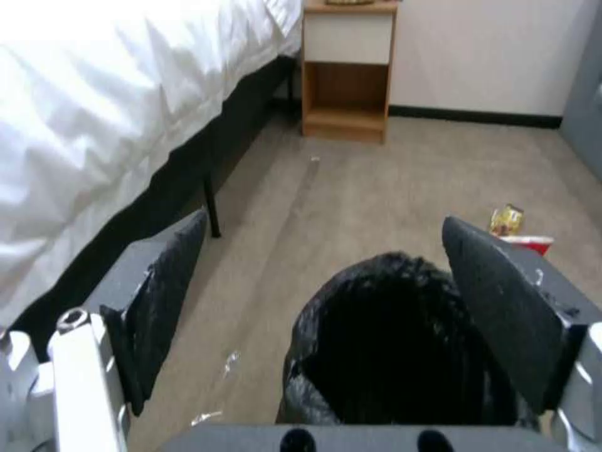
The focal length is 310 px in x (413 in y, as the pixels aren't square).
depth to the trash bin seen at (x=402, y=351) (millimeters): 470
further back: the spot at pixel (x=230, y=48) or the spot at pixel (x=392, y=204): spot at pixel (x=392, y=204)
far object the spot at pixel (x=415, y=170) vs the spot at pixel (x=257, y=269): spot at pixel (x=415, y=170)
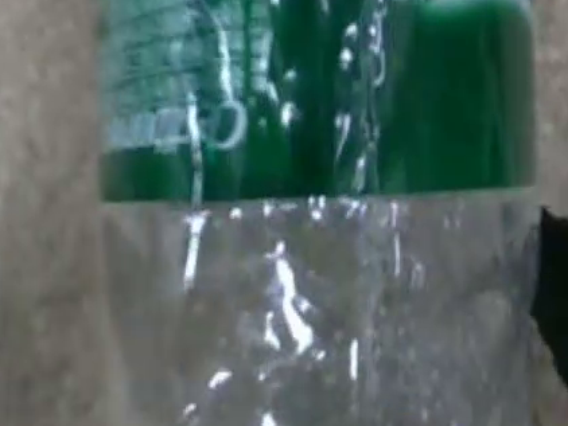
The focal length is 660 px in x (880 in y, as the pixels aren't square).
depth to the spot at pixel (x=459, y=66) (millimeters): 99
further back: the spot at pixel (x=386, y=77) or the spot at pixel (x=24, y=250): spot at pixel (x=24, y=250)
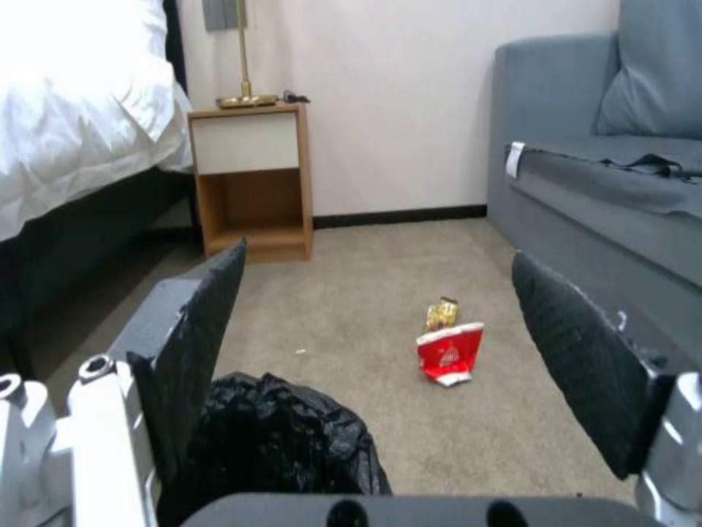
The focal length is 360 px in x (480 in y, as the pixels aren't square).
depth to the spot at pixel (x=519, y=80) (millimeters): 1443
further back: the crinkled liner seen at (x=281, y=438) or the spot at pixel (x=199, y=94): spot at pixel (x=199, y=94)
